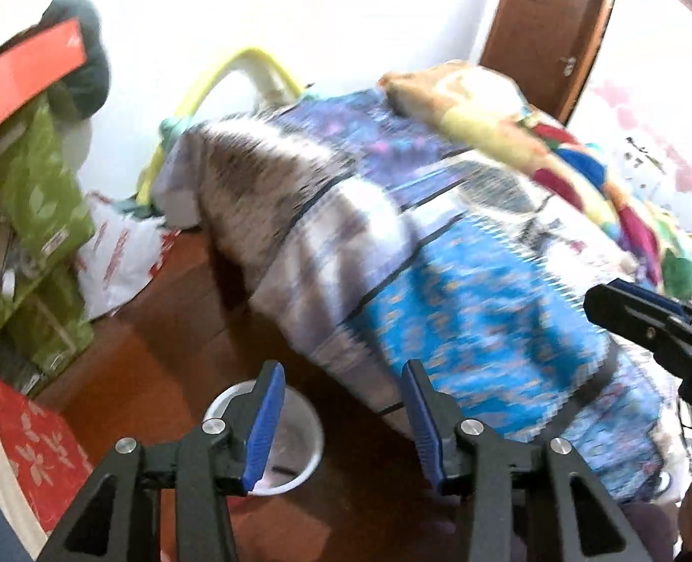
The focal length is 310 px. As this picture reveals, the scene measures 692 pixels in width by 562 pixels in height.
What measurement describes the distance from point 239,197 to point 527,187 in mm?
486

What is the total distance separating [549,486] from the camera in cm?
4.9

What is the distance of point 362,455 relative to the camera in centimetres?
58.0

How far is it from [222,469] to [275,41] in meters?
1.303

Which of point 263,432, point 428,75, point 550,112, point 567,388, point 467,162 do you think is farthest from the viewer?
point 550,112

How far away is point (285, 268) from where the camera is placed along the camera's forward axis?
1.084ft

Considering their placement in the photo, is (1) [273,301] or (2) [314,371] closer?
(1) [273,301]

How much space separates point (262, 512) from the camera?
46.5 centimetres

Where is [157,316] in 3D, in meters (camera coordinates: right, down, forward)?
(-0.496, 0.089, 0.698)

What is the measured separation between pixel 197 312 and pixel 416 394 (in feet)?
2.484

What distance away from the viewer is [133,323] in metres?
0.667

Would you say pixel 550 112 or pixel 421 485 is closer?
pixel 421 485

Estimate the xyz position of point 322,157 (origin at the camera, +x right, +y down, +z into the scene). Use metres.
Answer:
(-0.025, -0.133, 0.314)

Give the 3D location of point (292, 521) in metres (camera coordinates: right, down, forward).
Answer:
(-0.106, 0.474, 0.464)

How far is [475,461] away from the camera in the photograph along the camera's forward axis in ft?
0.201

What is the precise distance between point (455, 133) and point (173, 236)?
0.825 metres

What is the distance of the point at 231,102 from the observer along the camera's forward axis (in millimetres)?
943

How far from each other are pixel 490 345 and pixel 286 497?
49.7cm

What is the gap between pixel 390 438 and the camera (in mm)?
614

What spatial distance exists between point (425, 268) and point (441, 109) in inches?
19.30

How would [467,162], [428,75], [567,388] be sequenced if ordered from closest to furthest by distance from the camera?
[567,388] → [467,162] → [428,75]

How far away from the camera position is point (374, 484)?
54.0 centimetres

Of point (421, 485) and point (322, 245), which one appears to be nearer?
point (322, 245)
